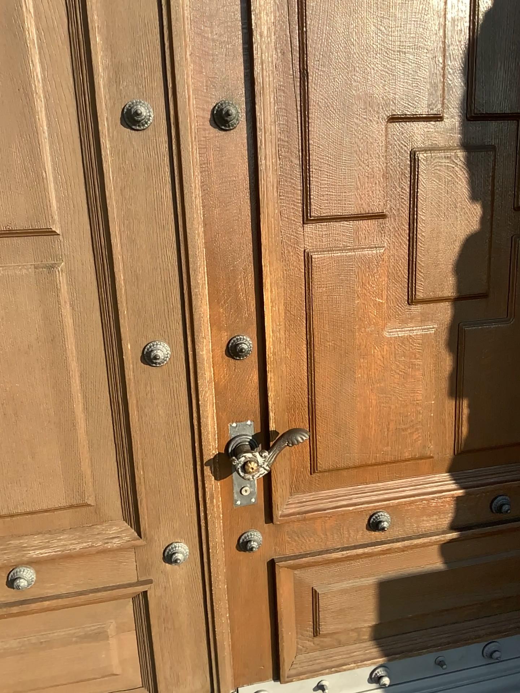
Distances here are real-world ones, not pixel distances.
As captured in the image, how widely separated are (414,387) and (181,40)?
986 mm

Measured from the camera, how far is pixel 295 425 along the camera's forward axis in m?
1.48

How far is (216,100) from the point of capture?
1242mm

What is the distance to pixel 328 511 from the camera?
1531 millimetres

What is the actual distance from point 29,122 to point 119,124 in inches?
7.1

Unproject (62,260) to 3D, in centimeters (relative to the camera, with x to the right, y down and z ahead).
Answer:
(-43, -17, 126)

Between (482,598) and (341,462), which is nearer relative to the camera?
(341,462)

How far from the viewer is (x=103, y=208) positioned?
1.25 m

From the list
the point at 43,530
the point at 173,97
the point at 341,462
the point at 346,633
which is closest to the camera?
the point at 173,97

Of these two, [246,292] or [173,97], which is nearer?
[173,97]

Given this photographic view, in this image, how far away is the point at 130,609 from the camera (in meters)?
1.49

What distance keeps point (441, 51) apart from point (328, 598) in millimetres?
1441

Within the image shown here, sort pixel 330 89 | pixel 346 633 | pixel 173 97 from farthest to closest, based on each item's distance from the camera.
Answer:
pixel 346 633 > pixel 330 89 > pixel 173 97

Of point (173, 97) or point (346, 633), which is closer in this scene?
point (173, 97)

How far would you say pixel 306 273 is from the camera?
1389mm

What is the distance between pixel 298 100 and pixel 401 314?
570mm

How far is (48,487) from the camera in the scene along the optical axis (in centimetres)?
137

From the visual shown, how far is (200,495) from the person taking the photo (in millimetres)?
1438

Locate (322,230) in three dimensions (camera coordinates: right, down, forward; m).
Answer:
(0.15, -0.26, 1.37)

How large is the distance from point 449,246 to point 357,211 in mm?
263

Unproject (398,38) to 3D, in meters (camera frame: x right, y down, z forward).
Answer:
(0.31, -0.68, 1.30)

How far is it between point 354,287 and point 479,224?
354 millimetres

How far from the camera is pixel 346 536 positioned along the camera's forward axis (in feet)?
5.14
